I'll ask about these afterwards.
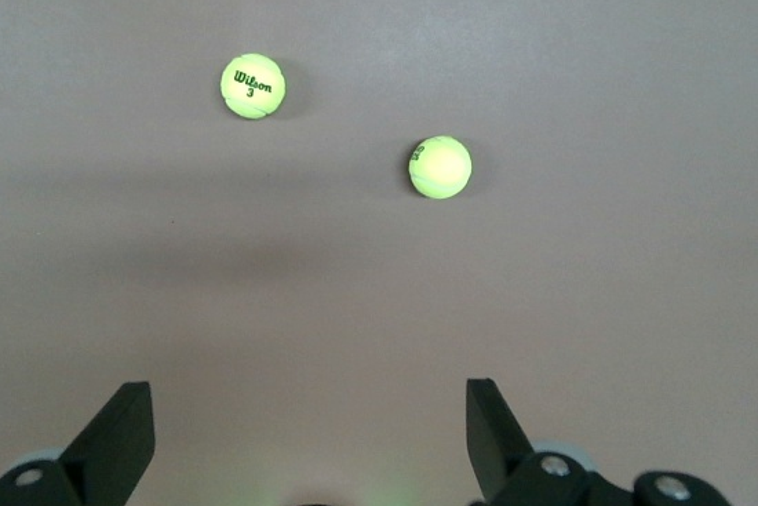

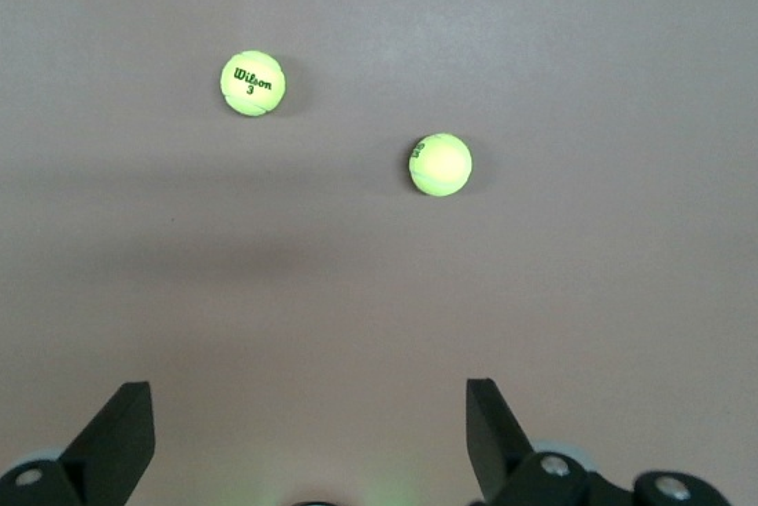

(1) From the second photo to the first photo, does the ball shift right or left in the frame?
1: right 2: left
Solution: 2
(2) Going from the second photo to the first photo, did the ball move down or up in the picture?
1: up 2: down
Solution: 1
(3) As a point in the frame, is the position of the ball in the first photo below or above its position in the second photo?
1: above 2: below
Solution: 1
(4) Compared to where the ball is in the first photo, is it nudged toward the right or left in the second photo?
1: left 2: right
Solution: 2
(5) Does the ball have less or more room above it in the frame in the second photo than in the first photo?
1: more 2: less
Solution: 1
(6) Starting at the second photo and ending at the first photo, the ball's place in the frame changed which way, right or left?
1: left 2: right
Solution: 1
